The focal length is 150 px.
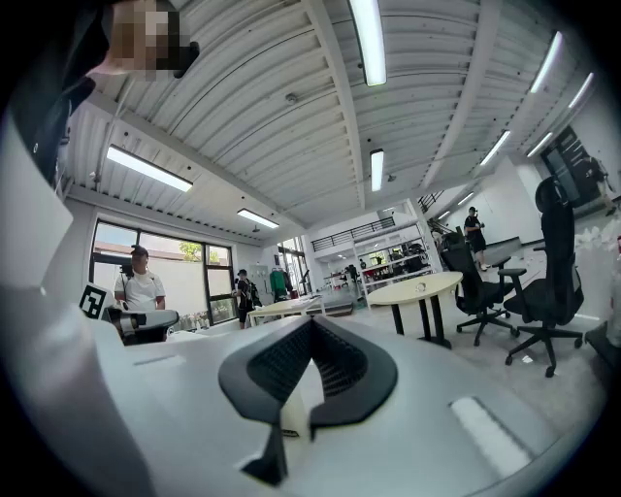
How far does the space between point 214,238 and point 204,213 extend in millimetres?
979

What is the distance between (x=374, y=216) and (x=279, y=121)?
5986mm

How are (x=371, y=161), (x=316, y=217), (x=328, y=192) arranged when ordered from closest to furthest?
(x=371, y=161) → (x=328, y=192) → (x=316, y=217)

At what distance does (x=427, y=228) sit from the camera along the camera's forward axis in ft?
10.449

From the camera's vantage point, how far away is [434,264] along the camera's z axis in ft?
9.654

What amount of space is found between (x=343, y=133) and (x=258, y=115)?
113.7 centimetres

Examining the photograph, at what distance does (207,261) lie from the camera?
10.895 feet

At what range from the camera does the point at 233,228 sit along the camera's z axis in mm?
3794

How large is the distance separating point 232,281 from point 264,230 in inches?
72.56

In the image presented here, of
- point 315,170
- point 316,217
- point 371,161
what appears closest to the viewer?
point 371,161

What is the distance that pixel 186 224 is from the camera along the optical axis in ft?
8.721

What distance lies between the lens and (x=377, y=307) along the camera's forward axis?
11.123 ft

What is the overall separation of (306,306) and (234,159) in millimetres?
2284

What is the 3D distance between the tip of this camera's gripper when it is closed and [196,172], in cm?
259.7

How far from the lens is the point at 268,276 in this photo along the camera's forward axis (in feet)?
14.793

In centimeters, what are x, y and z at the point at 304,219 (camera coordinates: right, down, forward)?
(-33.8, -71.8, 439.9)

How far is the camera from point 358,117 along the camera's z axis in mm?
1532

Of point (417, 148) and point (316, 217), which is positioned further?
point (316, 217)

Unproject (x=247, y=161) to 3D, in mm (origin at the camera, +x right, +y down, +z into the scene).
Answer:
(-988, -1199, 1867)

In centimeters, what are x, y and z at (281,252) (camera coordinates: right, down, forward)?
(-135.8, 38.5, 583.1)

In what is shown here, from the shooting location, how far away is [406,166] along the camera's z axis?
2682 mm

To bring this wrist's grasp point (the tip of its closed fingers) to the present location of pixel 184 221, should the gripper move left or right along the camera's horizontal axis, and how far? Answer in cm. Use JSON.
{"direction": "left", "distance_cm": 292.4}

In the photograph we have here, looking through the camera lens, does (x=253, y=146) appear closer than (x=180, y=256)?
Yes

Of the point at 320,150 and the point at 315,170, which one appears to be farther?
the point at 315,170

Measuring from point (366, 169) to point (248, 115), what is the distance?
2.252m

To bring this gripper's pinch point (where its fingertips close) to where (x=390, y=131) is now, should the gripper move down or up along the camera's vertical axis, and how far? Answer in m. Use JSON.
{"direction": "up", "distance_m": 1.774}

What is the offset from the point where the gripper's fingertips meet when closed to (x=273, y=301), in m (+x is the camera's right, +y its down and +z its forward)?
(-1.324, 1.780, 4.225)
